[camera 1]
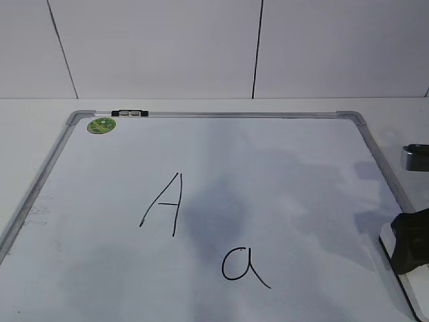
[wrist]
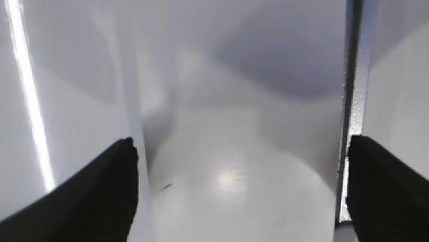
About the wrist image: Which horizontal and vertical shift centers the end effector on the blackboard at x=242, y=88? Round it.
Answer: Translate 0.00 m right and 0.02 m up.
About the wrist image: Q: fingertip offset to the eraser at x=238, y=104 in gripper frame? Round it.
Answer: Move the gripper 0.00 m left, 0.02 m up and 0.01 m forward.
